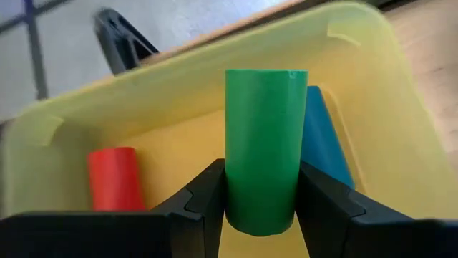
If a vertical line swept across the image from right to left, which would it hit last: the red cylinder at x=114, y=178 or the blue block at x=323, y=140?
1: the blue block
2: the red cylinder
2
With depth measured from the camera, does `depth(the green cylinder at x=264, y=146) > depth(the red cylinder at x=114, y=178)` hold?
1: no
2: yes
1
If air were blown at the red cylinder at x=114, y=178 from the outside inward toward the photo's middle, which way would the red cylinder at x=114, y=178 be pushed, left or right?
1: right
2: left
1
